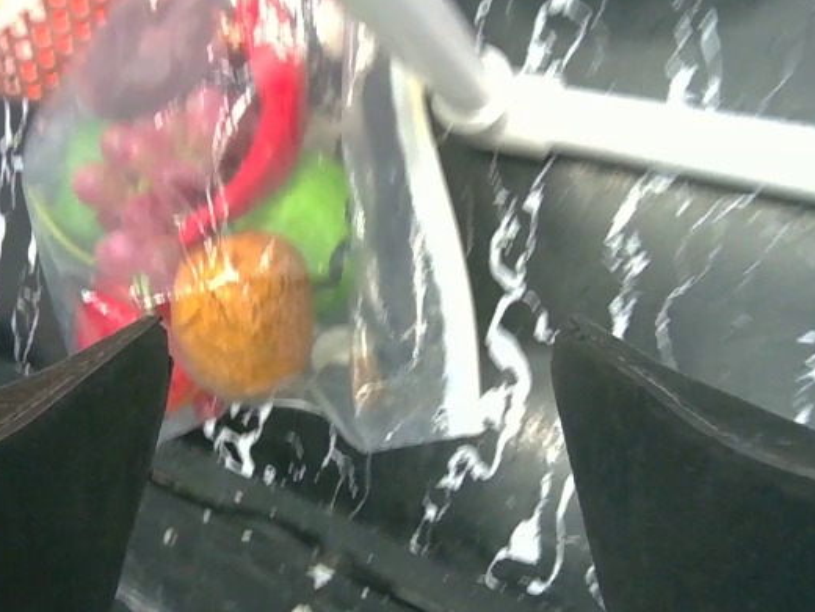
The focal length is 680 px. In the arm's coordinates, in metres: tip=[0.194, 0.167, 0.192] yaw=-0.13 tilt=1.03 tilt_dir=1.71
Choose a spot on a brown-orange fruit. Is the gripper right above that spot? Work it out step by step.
Brown-orange fruit: at (243, 314)
Going straight down, the gripper lands at: (473, 321)
Offset right in the image ~ -0.076 m
Offset up in the image ~ 0.003 m
Image right, in the arm's axes = (cos(yaw), sin(yaw)) = (cos(-0.13), sin(-0.13)) = (0.992, -0.130)
Image up, in the arm's axes = (-sin(yaw), cos(yaw)) = (0.130, 0.992)
Move = offset right * image right + offset up * image up = -0.076 * (0.992, -0.130) + 0.003 * (0.130, 0.992) = (-0.075, 0.013) m
Goal = tip + move = (0.194, 0.167) + (-0.075, 0.013) = (0.119, 0.180) m
Length of the move = sqrt((-0.075)**2 + 0.013**2) = 0.076 m
Lined up (within 0.02 m)? 0.076 >= 0.02, so no
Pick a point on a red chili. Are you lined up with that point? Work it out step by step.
Red chili: at (270, 118)
Going straight down, the gripper lands at: (473, 321)
Offset right in the image ~ -0.083 m
Offset up in the image ~ 0.083 m
Image right, in the arm's axes = (cos(yaw), sin(yaw)) = (cos(-0.13), sin(-0.13)) = (0.992, -0.130)
Image up, in the arm's axes = (-sin(yaw), cos(yaw)) = (0.130, 0.992)
Move = offset right * image right + offset up * image up = -0.083 * (0.992, -0.130) + 0.083 * (0.130, 0.992) = (-0.072, 0.093) m
Goal = tip + move = (0.194, 0.167) + (-0.072, 0.093) = (0.122, 0.260) m
Length of the move = sqrt((-0.072)**2 + 0.093**2) = 0.118 m
Lined up (within 0.02 m)? 0.118 >= 0.02, so no
